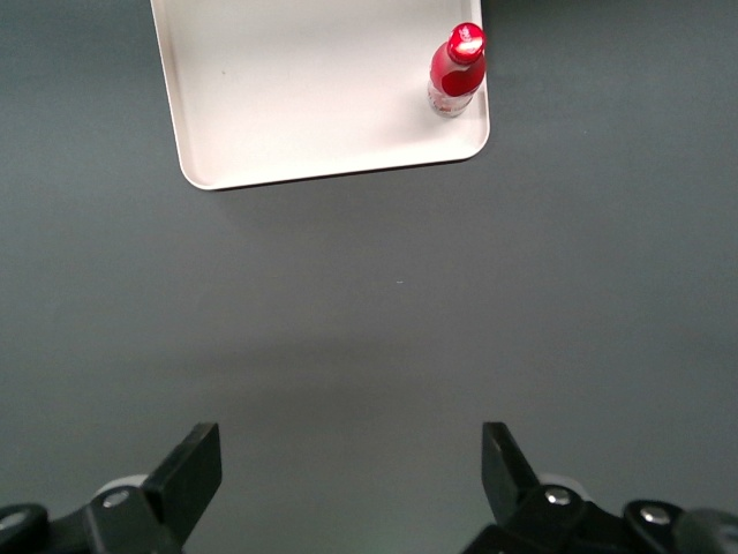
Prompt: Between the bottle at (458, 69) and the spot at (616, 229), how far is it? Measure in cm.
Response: Around 29.1 centimeters

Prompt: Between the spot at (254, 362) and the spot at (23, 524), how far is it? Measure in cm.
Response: Around 50.7 centimeters

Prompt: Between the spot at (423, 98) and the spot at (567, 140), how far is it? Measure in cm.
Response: Around 17.6 centimeters

